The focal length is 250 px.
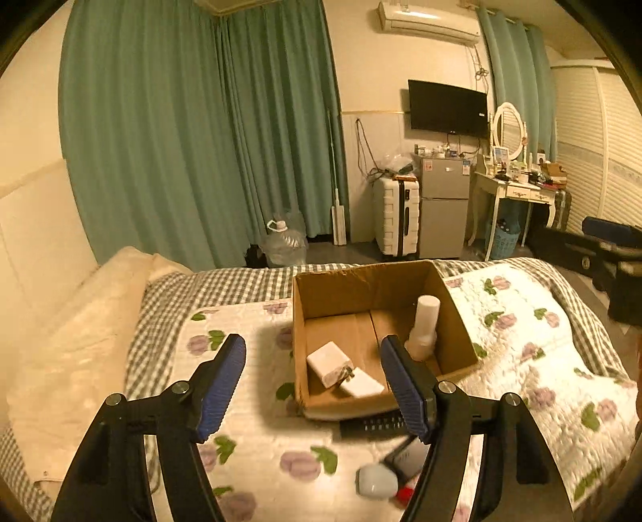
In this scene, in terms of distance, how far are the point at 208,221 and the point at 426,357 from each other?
1.563 metres

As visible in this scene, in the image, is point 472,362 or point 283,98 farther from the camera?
point 283,98

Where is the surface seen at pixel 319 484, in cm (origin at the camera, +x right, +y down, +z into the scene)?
(0.9, 23.6, 20.5)

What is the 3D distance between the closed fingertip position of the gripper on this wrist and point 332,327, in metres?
0.288

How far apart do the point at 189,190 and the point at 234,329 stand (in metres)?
1.230

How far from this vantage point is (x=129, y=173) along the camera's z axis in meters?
0.850

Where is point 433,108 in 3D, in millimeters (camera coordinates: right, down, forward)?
(972, -1321, 1464)

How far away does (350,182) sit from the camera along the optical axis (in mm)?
2004

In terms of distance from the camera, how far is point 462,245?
1.729m

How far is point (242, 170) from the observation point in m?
2.003

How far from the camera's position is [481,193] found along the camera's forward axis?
66.79 inches

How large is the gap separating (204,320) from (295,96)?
6.544 feet

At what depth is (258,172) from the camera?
2058 mm

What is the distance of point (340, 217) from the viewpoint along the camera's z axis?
217.4 centimetres

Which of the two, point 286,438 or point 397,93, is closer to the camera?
point 286,438

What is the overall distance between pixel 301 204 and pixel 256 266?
2.304 ft

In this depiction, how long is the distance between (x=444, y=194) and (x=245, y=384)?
176.5cm

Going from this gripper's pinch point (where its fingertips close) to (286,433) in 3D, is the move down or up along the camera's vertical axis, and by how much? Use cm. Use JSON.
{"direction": "down", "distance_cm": 17.1}

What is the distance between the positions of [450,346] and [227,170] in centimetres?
199.1

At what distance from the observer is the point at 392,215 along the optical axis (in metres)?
1.656

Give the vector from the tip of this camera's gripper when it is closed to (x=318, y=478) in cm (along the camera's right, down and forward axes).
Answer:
(0.8, 19.8, 8.1)

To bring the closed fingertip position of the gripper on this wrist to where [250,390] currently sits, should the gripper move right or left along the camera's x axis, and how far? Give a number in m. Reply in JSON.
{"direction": "left", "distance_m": 0.090}

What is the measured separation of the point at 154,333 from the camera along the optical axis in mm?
422

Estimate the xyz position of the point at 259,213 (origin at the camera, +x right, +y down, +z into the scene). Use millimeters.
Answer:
(-484, -566, 2227)

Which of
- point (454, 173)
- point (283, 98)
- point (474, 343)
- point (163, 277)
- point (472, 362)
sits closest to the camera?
point (472, 362)

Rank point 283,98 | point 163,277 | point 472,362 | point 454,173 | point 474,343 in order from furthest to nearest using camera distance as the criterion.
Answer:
point 283,98
point 454,173
point 163,277
point 474,343
point 472,362

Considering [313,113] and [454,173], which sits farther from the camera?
[313,113]
